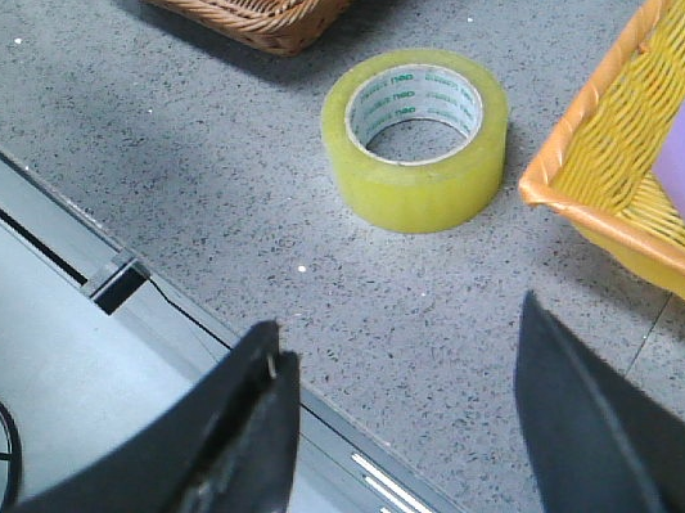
1. To pick up the tape at pixel (396, 88), how wide is it across? (Unit: millimetres) Number only.
103
